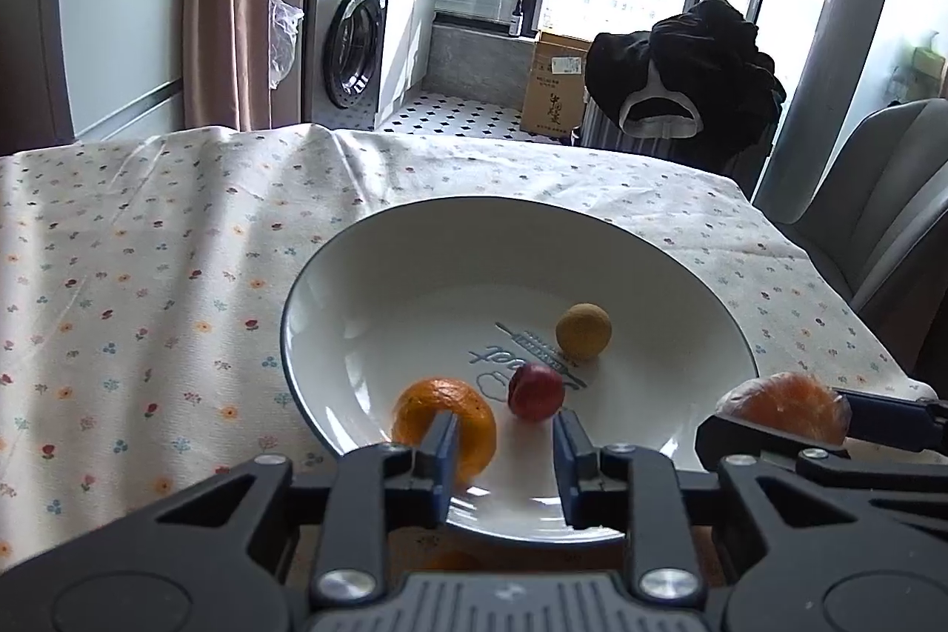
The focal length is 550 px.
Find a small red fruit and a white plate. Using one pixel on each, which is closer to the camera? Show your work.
Small red fruit: pixel (535, 391), depth ≈ 21.8 cm
White plate: pixel (382, 273), depth ≈ 26.6 cm
Comparison: 21.8 < 26.6
Closer to the camera: small red fruit
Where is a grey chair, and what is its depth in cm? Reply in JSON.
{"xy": [900, 198], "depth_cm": 88.0}
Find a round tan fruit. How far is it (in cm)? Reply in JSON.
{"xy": [583, 332], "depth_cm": 25.9}
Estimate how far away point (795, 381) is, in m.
0.180
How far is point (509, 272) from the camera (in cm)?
29.8
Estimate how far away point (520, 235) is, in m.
0.305
